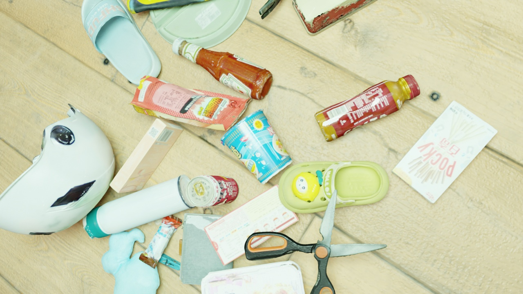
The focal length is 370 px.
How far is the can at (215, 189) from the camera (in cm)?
66.3
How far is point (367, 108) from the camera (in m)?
0.620
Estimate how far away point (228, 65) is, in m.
0.689
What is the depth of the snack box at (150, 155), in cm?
72.8
